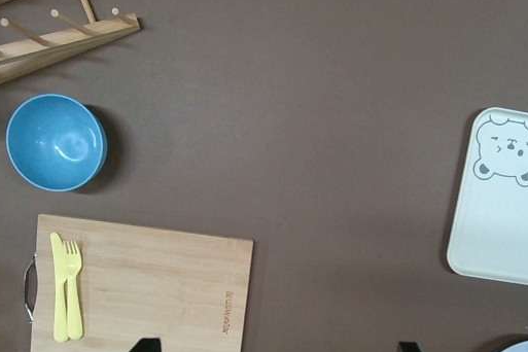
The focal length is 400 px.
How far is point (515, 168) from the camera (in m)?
0.624
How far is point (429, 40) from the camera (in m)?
0.602
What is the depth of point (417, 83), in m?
0.609
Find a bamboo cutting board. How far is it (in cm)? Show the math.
Location: (141, 295)
Opposite edges: (37, 287), (245, 313)
Apparent span = sqrt((245 - 37)^2 + (313 - 287)^2) = 210 px
Actual span: about 32.8 cm
Depth = focal length * actual span / apparent span = 400 * 32.8 / 210 = 62.5 cm
